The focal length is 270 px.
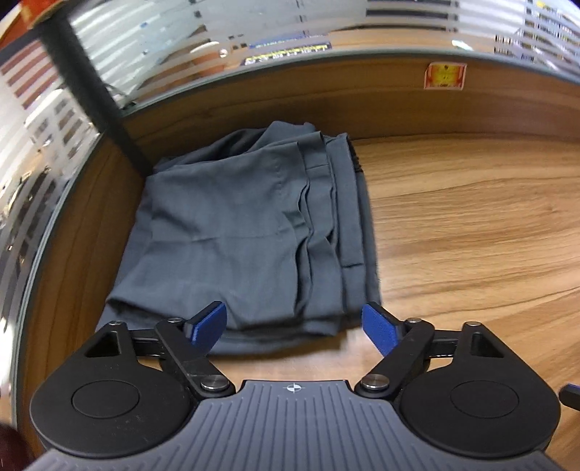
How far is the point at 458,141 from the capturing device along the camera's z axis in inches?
13.44

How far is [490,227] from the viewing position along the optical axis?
10.48 inches

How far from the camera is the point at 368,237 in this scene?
0.278 metres

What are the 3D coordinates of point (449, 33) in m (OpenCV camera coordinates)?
(0.219, -0.297, 0.253)

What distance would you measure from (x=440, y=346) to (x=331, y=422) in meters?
0.060

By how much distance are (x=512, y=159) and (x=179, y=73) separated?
1.665 ft

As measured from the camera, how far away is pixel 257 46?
0.282 metres

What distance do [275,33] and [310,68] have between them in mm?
76

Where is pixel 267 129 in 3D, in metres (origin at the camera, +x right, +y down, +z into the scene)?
(-0.033, -0.133, 0.301)

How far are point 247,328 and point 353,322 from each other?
0.095m

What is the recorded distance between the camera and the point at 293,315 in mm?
206

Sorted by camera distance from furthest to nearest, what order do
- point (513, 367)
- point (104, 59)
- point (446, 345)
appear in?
point (104, 59), point (446, 345), point (513, 367)

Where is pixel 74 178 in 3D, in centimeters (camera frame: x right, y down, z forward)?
(-28.4, -8.2, 25.6)

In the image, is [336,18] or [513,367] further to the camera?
[336,18]

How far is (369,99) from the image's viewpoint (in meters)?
0.311

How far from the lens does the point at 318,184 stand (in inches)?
11.14

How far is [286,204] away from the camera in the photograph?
28.0cm

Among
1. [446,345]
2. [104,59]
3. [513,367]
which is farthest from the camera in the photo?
[104,59]

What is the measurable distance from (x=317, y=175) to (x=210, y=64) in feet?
0.708

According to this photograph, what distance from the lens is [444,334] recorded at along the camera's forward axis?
8.8cm

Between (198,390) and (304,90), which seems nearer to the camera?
(198,390)

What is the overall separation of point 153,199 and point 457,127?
1.502 feet
